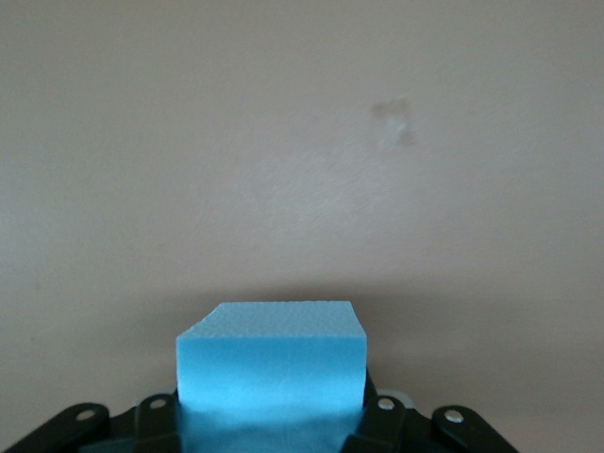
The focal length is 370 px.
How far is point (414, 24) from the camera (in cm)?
19.5
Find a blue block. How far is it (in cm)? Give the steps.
Position in the image: (271, 372)
Edge pixels: (177, 377), (364, 377)
Apparent size = 364 - 177 = 187 px
True size ≈ 5.7 cm
Distance = focal length · true size / apparent size = 370 · 5.7 / 187 = 11.3 cm
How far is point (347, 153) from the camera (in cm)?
19.6
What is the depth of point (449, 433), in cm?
9.9
